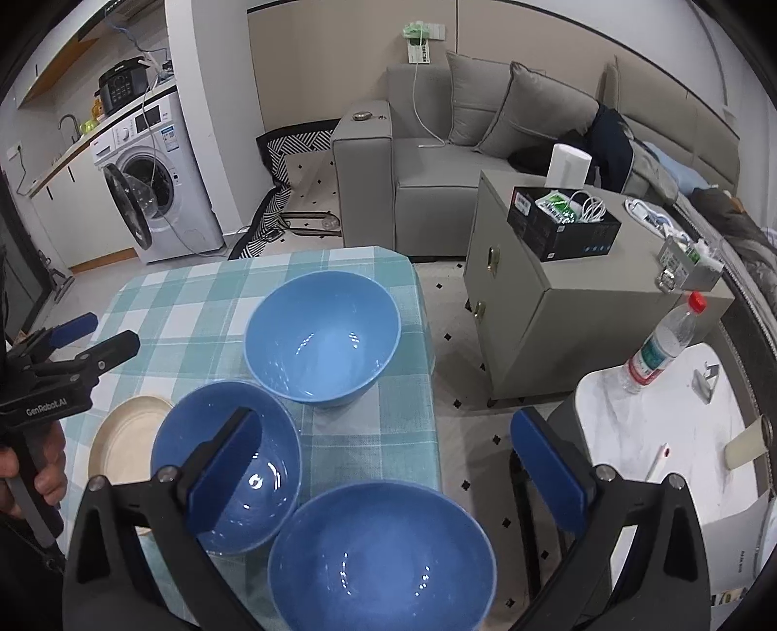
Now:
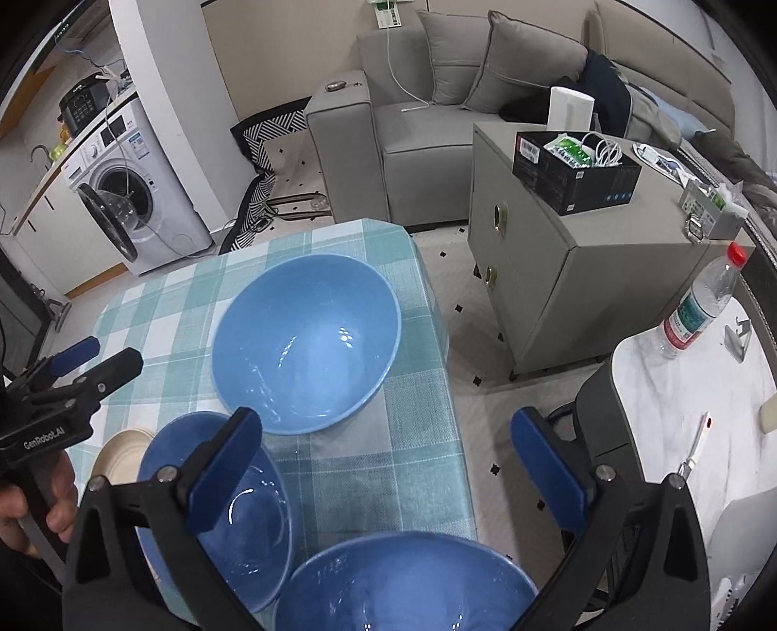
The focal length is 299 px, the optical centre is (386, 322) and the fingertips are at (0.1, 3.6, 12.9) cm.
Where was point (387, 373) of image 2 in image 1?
[383, 370]
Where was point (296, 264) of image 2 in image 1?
[321, 276]
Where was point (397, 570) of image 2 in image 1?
[377, 517]
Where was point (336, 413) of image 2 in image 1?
[339, 397]
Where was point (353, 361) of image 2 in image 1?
[356, 359]
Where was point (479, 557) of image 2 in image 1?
[450, 515]
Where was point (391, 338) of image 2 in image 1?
[390, 344]
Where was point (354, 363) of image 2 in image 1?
[356, 360]
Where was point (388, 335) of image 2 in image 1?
[388, 342]
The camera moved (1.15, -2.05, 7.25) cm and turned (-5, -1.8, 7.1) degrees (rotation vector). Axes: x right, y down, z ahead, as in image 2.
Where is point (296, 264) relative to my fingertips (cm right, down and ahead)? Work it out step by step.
In image 1: (321, 276)
Lens distortion: too large to triangulate
Depth by eye ≈ 27.4 cm
Right of the camera ≈ -8.5 cm
Down from the camera ≈ -5.5 cm
From the fingertips = (right, down, depth) − fingertips = (-8.5, -5.5, 27.4) − (0.1, 3.6, 12.9) = (-8.6, -9.1, 14.5) cm
Between the fingers? no
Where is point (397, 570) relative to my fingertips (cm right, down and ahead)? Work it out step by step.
In image 1: (377, 517)
Lens distortion: too large to triangulate
Depth by eye ≈ 16.0 cm
Right of the camera ≈ 0.9 cm
Down from the camera ≈ 18.0 cm
From the fingertips = (right, down, depth) − fingertips = (0.9, 18.0, 16.0) − (0.1, 3.6, 12.9) = (0.8, 14.4, 3.1) cm
Between the fingers? no
